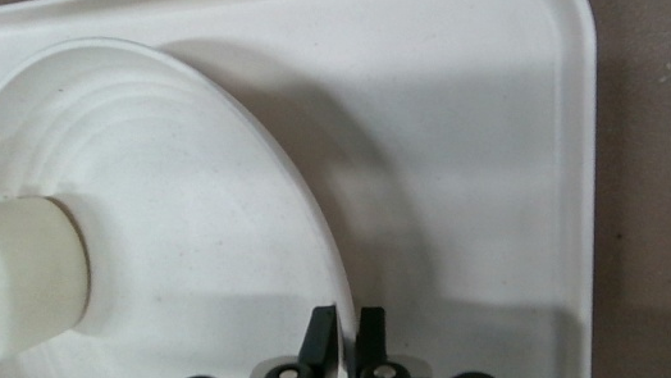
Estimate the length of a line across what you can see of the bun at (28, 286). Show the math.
Actual span ≈ 6.1 cm
Opposite edges: (28, 196), (28, 347)
Span in the image = 347 - 196 = 151 px
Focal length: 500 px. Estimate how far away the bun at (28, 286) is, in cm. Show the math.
Distance from the camera = focal length · actual span / span in the image = 500 · 6.1 / 151 = 20.2 cm
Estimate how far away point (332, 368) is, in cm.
14.0
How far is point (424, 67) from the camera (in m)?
0.15
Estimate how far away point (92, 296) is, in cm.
21.7
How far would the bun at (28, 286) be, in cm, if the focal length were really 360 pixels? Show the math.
Distance from the camera = focal length · actual span / span in the image = 360 · 6.1 / 151 = 14.5 cm
